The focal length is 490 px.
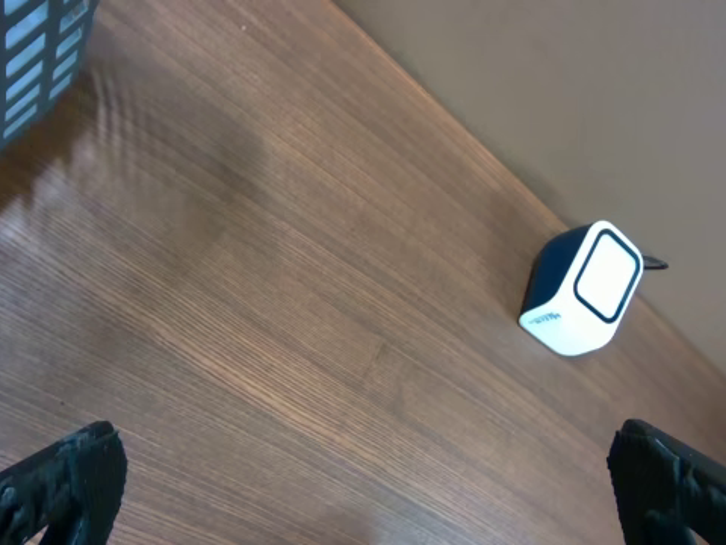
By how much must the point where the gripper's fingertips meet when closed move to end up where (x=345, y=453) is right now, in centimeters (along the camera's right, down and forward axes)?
(-1.4, 10.7, 28.8)

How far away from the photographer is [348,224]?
44.3cm

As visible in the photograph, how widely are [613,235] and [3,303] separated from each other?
520mm

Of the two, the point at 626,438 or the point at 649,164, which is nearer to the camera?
the point at 626,438

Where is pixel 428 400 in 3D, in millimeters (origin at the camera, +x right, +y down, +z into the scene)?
(59, 114, 437)

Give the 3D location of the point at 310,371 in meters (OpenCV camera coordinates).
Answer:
(-0.041, 0.078, 0.387)

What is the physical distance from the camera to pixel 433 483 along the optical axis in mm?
416

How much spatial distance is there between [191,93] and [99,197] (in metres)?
0.118

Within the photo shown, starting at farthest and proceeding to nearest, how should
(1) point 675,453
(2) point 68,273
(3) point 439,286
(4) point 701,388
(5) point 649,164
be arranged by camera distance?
(4) point 701,388, (5) point 649,164, (3) point 439,286, (2) point 68,273, (1) point 675,453

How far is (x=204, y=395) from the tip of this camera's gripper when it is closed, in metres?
0.275

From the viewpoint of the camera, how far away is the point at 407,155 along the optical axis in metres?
0.504

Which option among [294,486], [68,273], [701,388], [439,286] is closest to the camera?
[68,273]

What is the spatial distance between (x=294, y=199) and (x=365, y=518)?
26.3cm

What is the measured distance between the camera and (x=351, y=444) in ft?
1.272

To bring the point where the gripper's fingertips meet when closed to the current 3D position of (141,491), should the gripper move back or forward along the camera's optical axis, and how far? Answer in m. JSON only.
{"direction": "forward", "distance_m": 0.212}

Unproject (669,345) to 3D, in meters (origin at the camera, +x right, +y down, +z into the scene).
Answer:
(0.423, 0.101, 0.667)

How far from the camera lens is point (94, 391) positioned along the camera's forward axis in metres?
0.309

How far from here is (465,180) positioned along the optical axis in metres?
0.539

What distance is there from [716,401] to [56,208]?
2.733 ft

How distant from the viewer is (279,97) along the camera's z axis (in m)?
0.442

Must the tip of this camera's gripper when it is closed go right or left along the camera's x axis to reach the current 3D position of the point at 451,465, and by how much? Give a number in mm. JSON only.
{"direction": "right", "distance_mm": 78}

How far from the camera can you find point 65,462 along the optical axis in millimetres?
78

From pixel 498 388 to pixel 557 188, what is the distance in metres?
0.258

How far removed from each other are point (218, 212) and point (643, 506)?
350 millimetres

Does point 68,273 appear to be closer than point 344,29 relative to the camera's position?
Yes

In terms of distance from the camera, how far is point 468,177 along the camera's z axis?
0.543m

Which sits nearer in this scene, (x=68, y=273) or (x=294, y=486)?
(x=68, y=273)
